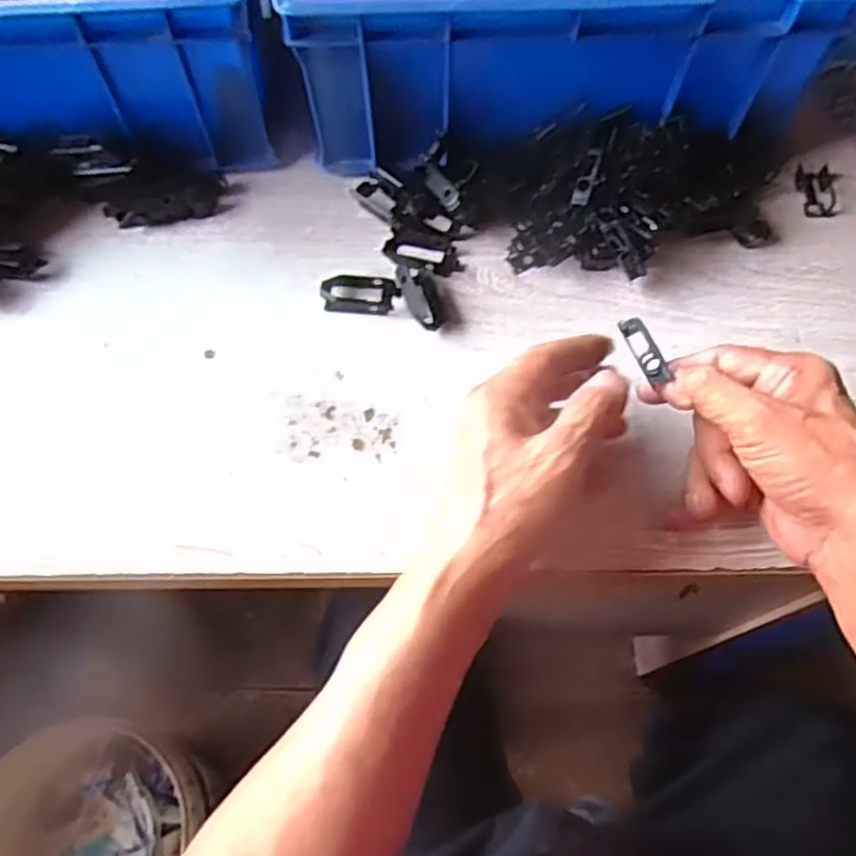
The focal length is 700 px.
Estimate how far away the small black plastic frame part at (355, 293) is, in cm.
44.2
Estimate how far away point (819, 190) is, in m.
0.475
